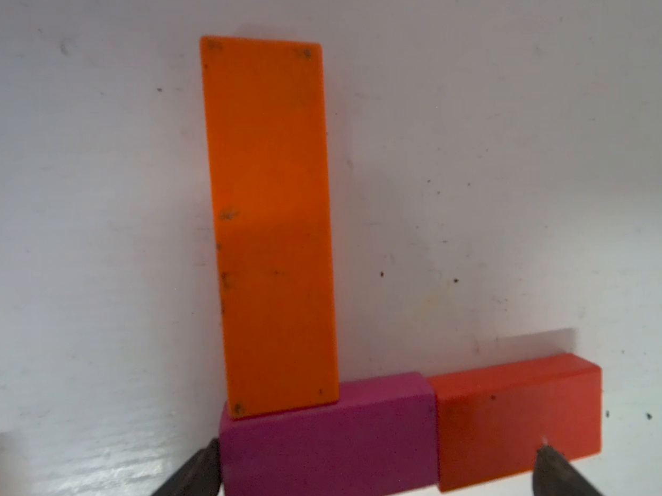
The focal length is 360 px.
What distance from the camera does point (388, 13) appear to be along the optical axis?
0.11m

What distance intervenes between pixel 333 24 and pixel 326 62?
1.0cm

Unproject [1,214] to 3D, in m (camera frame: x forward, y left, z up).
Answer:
(0.097, 0.080, 0.007)

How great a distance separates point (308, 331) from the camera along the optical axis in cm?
9.7

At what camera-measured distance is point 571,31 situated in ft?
0.38

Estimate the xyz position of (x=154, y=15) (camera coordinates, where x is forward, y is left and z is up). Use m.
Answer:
(0.100, 0.045, 0.056)

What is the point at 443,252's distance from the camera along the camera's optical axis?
0.11 meters

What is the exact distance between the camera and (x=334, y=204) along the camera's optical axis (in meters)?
0.11

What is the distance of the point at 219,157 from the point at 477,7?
0.296 ft

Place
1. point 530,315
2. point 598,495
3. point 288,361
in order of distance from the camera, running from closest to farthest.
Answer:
point 598,495 → point 288,361 → point 530,315

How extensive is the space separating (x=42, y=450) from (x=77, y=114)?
0.08 meters

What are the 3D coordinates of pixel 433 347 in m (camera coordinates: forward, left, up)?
(0.115, -0.035, -0.031)

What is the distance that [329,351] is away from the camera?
0.10 meters

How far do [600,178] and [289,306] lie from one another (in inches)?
4.58

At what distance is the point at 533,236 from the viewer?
0.384 feet

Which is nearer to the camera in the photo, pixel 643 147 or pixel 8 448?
pixel 8 448

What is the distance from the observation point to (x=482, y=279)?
0.12m

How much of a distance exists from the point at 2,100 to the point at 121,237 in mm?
38

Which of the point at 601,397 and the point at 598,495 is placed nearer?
the point at 598,495

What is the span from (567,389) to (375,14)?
124mm

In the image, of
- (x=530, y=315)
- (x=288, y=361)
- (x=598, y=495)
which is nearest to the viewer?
(x=598, y=495)

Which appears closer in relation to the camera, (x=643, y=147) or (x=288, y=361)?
(x=288, y=361)

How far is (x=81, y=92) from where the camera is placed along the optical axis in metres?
0.10
